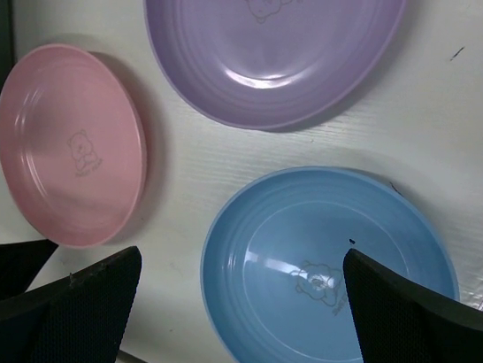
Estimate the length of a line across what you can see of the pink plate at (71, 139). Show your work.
Real size: about 19.8 cm
Edges: (38, 48), (103, 242)
Apparent size = sqrt((103 - 38)^2 + (242 - 48)^2) = 205 px
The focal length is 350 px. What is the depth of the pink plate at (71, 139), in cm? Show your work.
Distance from the camera = focal length * real size / apparent size = 350 * 19.8 / 205 = 33.8 cm
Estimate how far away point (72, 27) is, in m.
0.34
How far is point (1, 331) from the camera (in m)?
0.07
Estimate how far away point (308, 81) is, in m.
0.26
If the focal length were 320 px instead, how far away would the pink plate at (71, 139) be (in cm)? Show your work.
Distance from the camera = focal length * real size / apparent size = 320 * 19.8 / 205 = 30.9 cm
